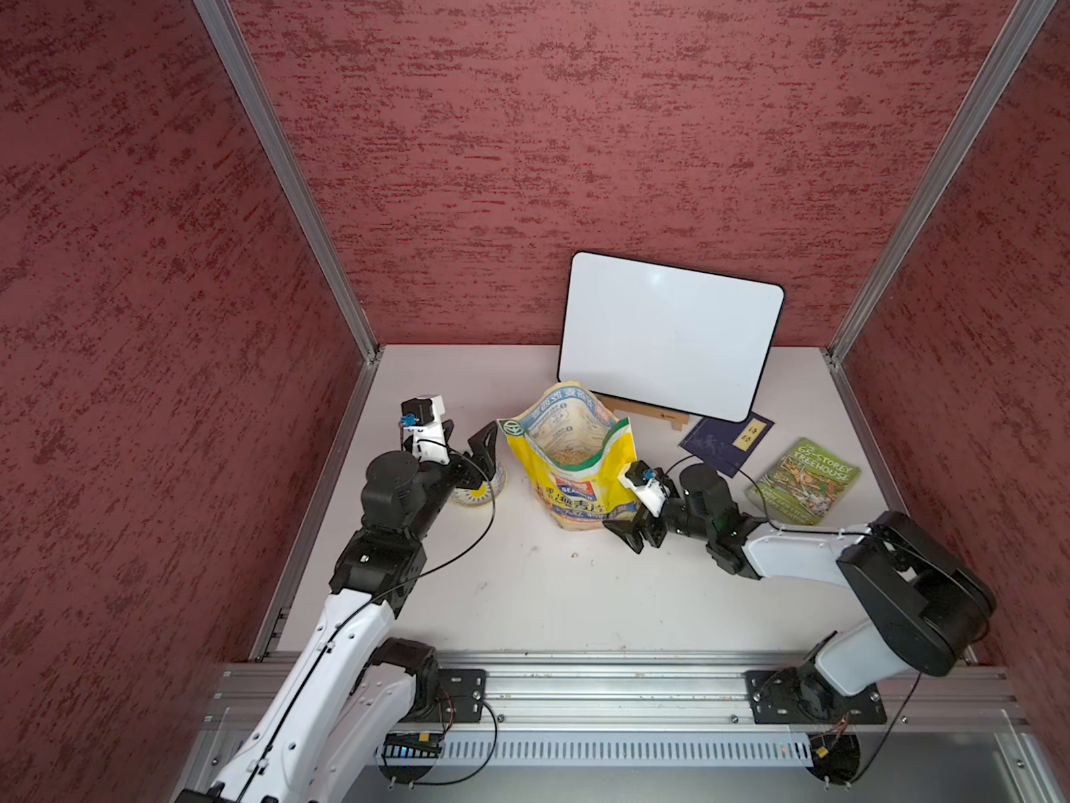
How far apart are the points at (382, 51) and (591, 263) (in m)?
0.48
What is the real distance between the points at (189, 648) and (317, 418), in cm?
45.7
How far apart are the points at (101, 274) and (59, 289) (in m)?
0.05
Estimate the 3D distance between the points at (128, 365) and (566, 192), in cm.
72.4
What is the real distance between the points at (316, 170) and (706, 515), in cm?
93.3
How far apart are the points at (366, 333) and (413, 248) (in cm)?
28.2
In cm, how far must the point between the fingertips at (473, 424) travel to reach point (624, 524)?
29.0
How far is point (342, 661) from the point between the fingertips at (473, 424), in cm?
35.3
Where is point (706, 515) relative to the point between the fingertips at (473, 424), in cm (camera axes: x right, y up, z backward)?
34.6, -12.9, 3.6
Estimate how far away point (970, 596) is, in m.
0.46
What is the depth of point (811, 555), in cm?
55.7
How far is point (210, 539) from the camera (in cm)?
73.6
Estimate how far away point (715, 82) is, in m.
0.80
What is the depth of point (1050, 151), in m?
0.71
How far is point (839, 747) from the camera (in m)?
0.72
